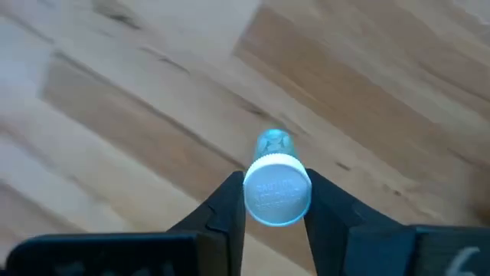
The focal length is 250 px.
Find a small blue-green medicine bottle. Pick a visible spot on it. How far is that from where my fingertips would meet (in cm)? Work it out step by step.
Where the fingertips would meet: at (274, 180), depth ≈ 10.9 cm
Small blue-green medicine bottle: at (276, 184), depth ≈ 8.8 cm
Ahead = object depth − fingertip depth = 8.8 − 10.9 = -2.1 cm
Right of the fingertips ≈ -0.1 cm
Down from the fingertips ≈ -0.2 cm
Distance = √(ahead² + right² + down²) = √((-2.1)² + (-0.1)² + (-0.2)²) = 2.1 cm
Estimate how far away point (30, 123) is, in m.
0.182
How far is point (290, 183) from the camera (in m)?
0.088
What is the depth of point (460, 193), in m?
0.153
